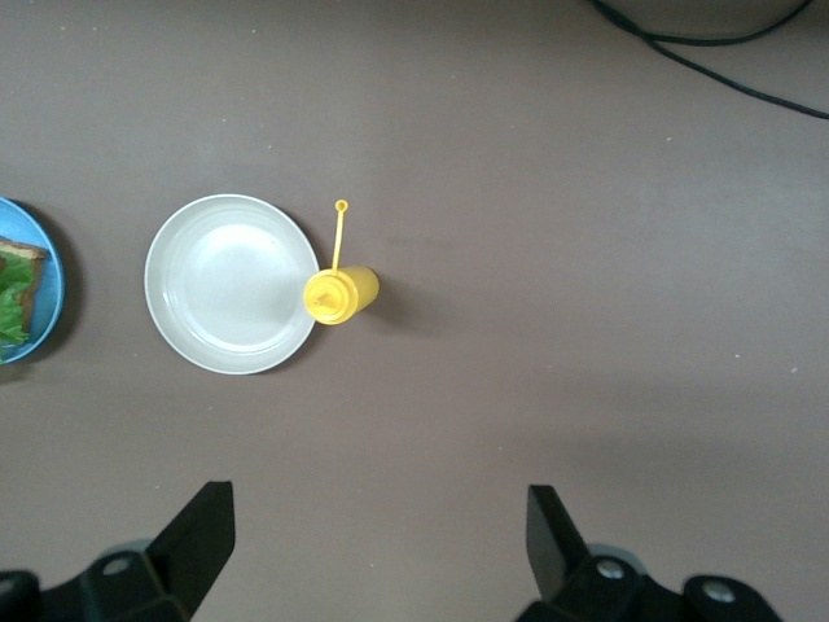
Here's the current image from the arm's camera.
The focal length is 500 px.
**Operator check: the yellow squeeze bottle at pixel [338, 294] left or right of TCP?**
Left

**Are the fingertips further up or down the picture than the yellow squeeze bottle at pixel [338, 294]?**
Down

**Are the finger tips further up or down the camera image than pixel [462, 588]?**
Up

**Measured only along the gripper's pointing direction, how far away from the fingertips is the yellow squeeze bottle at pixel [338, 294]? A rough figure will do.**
About 27 centimeters

